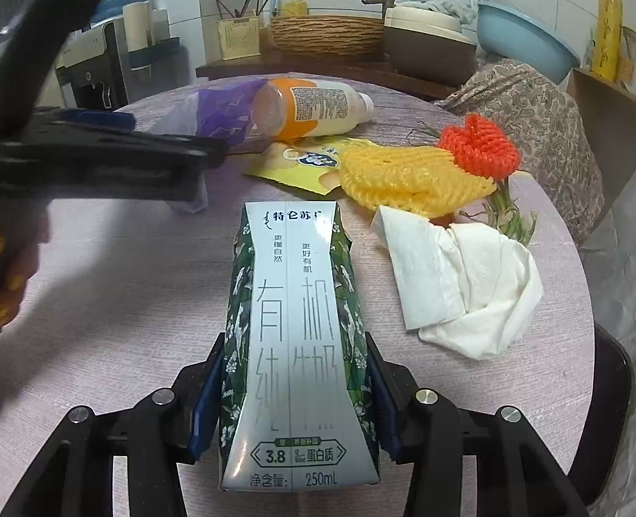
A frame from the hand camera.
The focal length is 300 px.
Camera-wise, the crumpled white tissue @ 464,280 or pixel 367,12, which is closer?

The closer one is the crumpled white tissue @ 464,280.

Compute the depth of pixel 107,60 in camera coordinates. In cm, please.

Looks like 60.0 cm.

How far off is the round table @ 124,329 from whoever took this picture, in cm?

14.6 cm from the camera.

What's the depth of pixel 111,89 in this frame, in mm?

Looks like 699 mm.

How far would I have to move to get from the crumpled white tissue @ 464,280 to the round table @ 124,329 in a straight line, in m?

They're about 0.187 m apart.

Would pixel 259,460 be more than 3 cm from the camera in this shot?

Yep.

